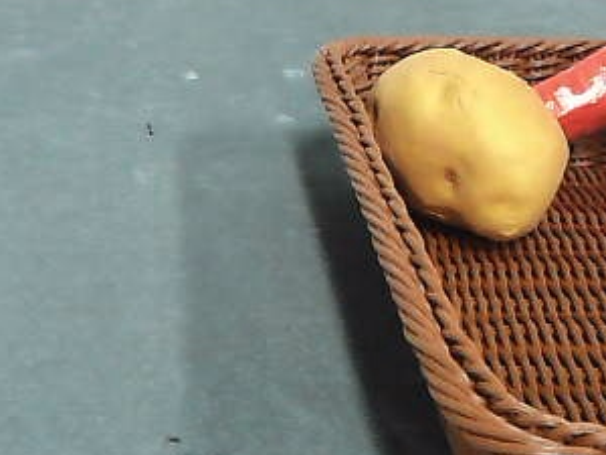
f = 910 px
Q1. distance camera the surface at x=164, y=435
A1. 28.9cm

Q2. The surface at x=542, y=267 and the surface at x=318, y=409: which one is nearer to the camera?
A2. the surface at x=318, y=409

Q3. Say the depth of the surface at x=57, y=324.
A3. 33.4cm

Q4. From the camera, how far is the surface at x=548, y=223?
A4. 41.5cm

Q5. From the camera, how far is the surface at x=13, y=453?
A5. 27.5cm

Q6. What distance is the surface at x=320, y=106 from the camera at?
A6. 53.6cm

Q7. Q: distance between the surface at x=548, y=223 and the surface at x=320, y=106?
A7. 16.9cm

